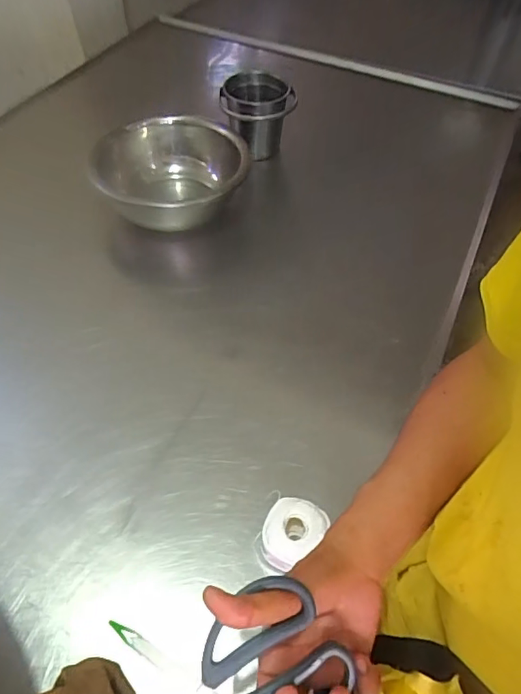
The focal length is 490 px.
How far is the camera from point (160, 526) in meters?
0.613

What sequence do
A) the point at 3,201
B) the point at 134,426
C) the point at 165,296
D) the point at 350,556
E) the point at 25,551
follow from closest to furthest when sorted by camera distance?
1. the point at 350,556
2. the point at 25,551
3. the point at 134,426
4. the point at 165,296
5. the point at 3,201

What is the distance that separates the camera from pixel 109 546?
0.600 metres

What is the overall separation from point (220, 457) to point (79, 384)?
23.9 centimetres

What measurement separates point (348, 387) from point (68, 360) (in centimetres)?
42.5

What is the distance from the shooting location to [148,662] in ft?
1.716

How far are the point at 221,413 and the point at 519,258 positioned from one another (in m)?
0.449

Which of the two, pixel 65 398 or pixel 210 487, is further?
pixel 65 398

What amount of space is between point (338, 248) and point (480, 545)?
1.513 metres

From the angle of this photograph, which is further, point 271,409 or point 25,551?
point 271,409

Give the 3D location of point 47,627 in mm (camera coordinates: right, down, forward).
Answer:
(-237, 313, 547)

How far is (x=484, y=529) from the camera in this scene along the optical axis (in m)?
0.364

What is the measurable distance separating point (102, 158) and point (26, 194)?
27.03 inches

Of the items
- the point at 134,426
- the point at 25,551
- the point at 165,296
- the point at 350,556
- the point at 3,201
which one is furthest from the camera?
the point at 3,201

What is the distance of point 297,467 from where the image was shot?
66.1cm

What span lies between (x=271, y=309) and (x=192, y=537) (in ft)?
1.315

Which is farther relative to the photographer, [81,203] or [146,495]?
[81,203]

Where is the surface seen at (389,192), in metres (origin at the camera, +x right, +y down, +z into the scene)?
(0.457, -0.549, 1.747)

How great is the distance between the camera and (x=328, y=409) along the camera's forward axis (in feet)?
2.359

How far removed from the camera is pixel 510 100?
121.6 centimetres

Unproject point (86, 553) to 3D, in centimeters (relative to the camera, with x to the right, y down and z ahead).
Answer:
(-21.0, 25.0, 59.5)

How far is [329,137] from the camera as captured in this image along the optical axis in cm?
137.6

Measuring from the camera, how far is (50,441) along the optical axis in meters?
0.668
